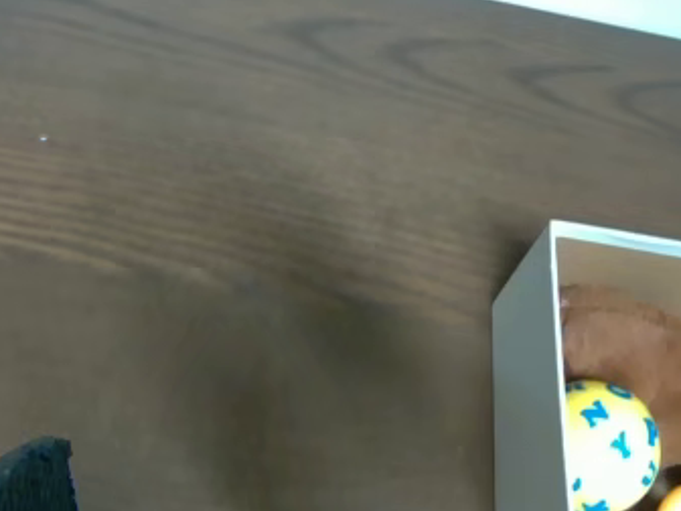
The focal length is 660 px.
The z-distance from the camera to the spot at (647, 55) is 599 millimetres.
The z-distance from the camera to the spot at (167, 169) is 461 millimetres.
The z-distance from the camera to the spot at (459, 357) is 411 millimetres.
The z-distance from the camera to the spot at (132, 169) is 457 millimetres.
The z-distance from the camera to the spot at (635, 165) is 521 millimetres.
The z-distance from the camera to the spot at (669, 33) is 618 millimetres.
